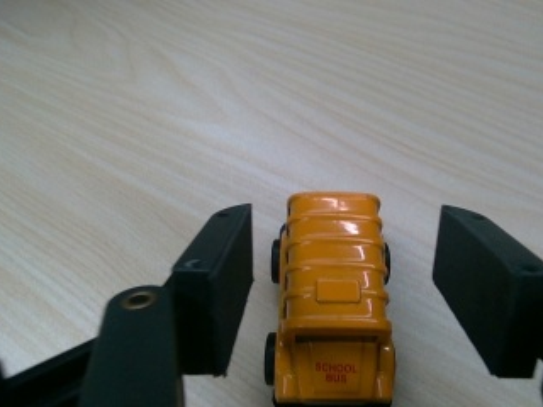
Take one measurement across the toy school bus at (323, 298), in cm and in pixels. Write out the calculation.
Actual size ≈ 2.5 cm
Edges: (280, 298), (387, 298)
Size in pixels = 387 - 280 = 107 px
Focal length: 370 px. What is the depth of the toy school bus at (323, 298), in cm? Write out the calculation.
Depth = focal length × actual size / size in pixels = 370 × 2.5 / 107 = 8.6 cm
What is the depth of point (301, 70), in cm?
19.7
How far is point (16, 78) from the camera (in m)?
0.189
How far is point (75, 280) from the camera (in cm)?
13.8
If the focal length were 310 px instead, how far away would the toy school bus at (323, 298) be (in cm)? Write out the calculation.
Depth = focal length × actual size / size in pixels = 310 × 2.5 / 107 = 7.2 cm
